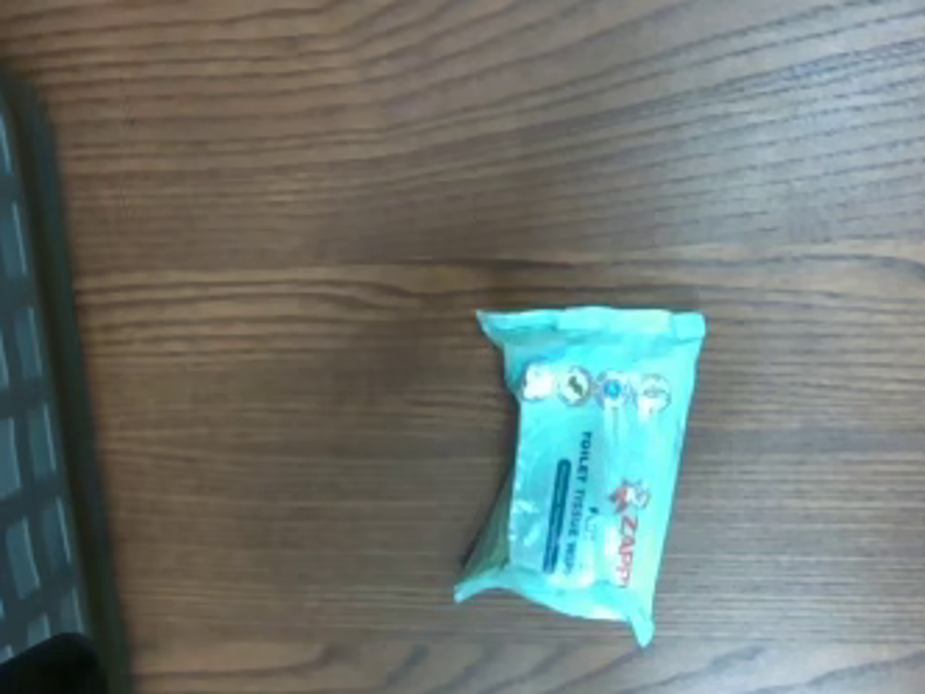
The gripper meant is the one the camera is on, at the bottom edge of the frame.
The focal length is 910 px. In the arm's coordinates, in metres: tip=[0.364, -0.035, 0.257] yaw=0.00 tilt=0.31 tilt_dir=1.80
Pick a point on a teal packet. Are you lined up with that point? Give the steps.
Teal packet: pixel (600, 363)
Spot straight below the gripper: (617, 352)
Error right in the picture: about -0.006 m
Error up in the picture: about -0.004 m
Picture right, in the arm's axes = (cos(yaw), sin(yaw)) = (cos(0.00), sin(0.00)) = (1.000, 0.000)
Picture up, in the arm's axes = (-sin(yaw), cos(yaw)) = (0.000, 1.000)
Move = error right * picture right + error up * picture up = -0.006 * (1.000, 0.000) + (-0.004) * (0.000, 1.000) = (-0.006, -0.004) m
Target = tip + move = (0.364, -0.035) + (-0.006, -0.004) = (0.358, -0.039) m
Length of the move = sqrt((-0.006)^2 + (-0.004)^2) = 0.007 m
Lined up (within 0.02 m)? 0.007 < 0.02, so yes
